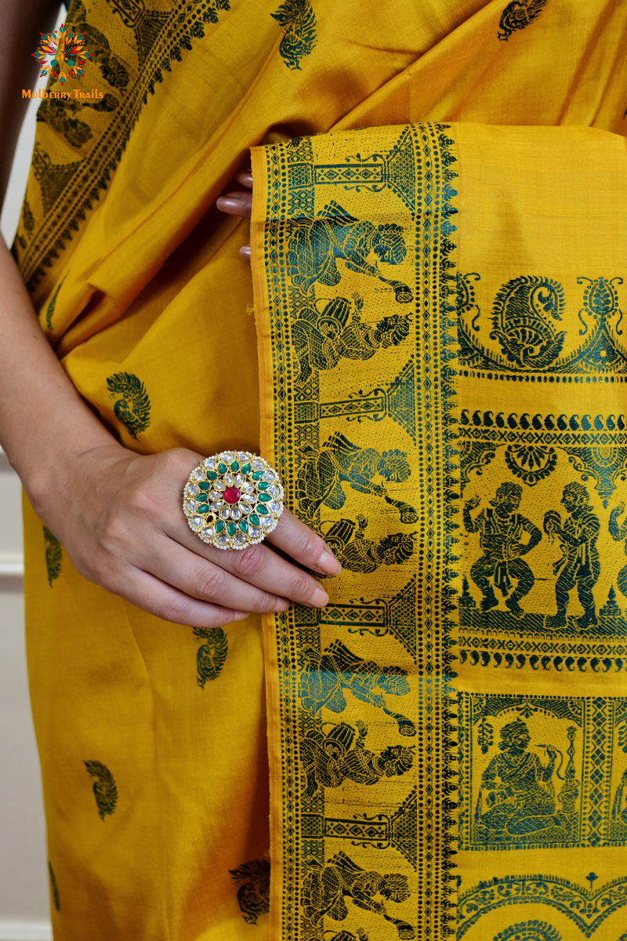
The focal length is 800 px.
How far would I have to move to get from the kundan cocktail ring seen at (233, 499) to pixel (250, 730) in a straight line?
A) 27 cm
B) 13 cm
B) 13 cm
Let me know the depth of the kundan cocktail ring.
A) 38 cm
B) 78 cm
A) 38 cm
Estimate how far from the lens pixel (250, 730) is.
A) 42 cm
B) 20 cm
A) 42 cm
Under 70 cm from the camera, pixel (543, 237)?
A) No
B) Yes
B) Yes
